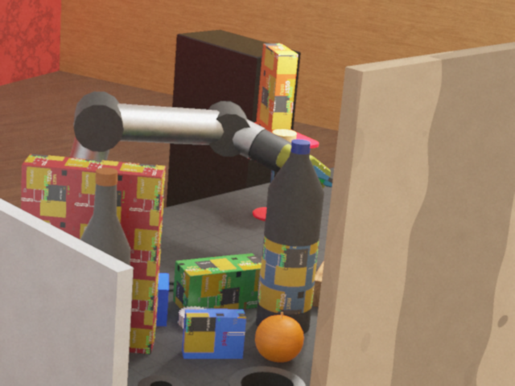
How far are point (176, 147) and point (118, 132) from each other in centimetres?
232.6

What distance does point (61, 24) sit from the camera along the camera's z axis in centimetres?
615.8

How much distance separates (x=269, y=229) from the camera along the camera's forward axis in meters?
1.73

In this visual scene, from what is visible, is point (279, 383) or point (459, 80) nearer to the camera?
point (459, 80)

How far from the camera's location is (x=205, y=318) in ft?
5.43

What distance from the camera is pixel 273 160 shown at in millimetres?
2002

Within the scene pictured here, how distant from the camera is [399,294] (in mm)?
1106

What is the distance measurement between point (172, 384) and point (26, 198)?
1.113 ft

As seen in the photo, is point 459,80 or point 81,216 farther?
point 81,216

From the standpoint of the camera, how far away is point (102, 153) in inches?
73.86

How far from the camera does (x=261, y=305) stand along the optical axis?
1.78 metres

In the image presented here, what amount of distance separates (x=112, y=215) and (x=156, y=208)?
8.4cm

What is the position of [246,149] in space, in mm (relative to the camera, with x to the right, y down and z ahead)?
(-20, -78, 2025)

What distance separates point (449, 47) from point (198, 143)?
10.991ft

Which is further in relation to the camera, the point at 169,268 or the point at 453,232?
the point at 169,268

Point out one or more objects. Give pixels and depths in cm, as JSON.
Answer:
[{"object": "box", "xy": [217, 282], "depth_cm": 181.5}]

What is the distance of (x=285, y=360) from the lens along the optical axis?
5.477ft

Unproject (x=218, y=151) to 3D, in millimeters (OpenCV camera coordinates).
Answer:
(-71, -76, 2037)
